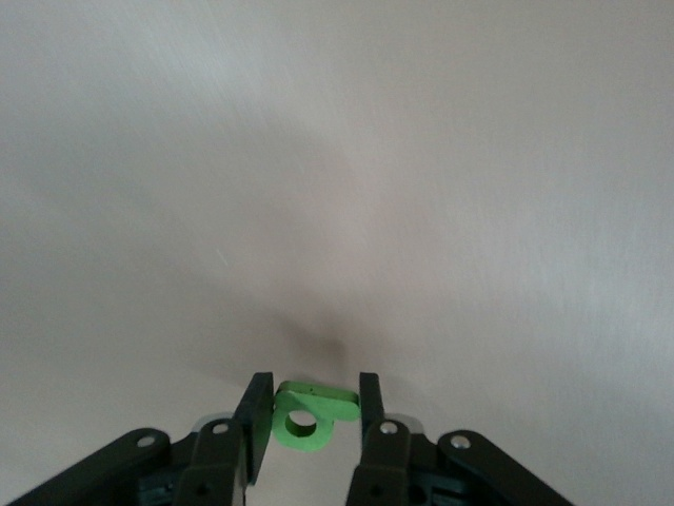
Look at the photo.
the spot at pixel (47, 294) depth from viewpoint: 0.183 metres
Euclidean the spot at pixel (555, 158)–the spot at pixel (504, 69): 0.040 metres
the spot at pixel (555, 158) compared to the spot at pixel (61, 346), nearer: the spot at pixel (555, 158)
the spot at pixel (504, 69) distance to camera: 0.157 metres
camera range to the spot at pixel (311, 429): 0.153 metres
